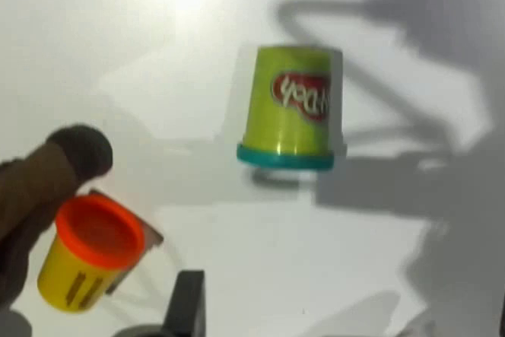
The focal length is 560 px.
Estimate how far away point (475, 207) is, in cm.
32.3
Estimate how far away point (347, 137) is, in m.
0.316
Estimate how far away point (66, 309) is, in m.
0.335
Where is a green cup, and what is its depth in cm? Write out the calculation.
Location: (287, 125)
Edges: (284, 168), (289, 45)
Apparent size = √((289 − 284)² + (168 − 45)²) = 123 px
True size ≈ 6.0 cm
Depth = focal length × true size / apparent size = 560 × 6.0 / 123 = 27.3 cm
